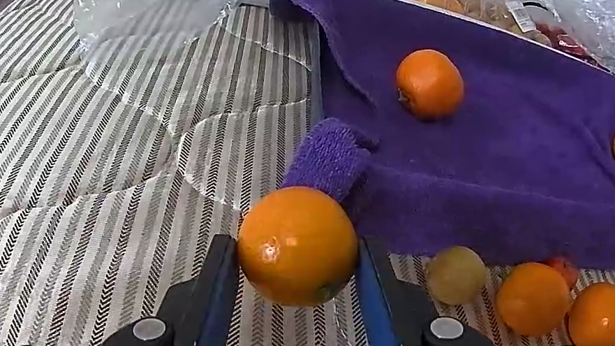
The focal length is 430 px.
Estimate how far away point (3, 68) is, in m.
0.221
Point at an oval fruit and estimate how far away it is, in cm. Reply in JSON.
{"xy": [533, 298], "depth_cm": 14.6}
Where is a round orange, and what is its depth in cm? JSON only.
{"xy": [297, 240], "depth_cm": 10.6}
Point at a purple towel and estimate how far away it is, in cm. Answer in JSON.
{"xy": [518, 177], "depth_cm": 23.5}
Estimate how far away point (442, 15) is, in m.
0.329
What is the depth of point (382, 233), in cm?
17.3
